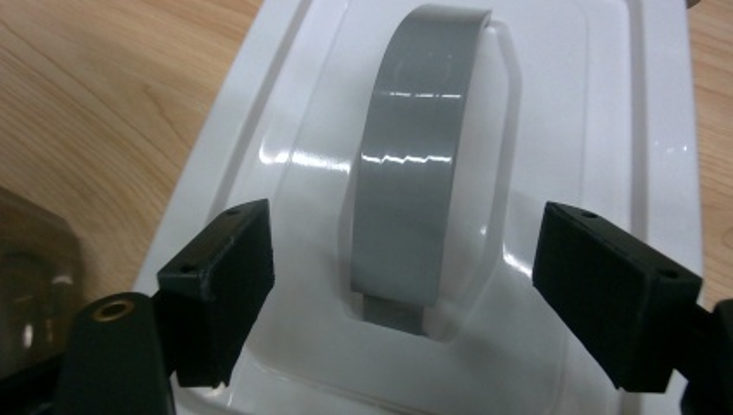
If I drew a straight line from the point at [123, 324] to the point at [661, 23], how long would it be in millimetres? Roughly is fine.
roughly 213 millimeters
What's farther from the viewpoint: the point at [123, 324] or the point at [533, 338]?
The point at [533, 338] is more distant.
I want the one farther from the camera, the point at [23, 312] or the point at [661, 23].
That would be the point at [661, 23].
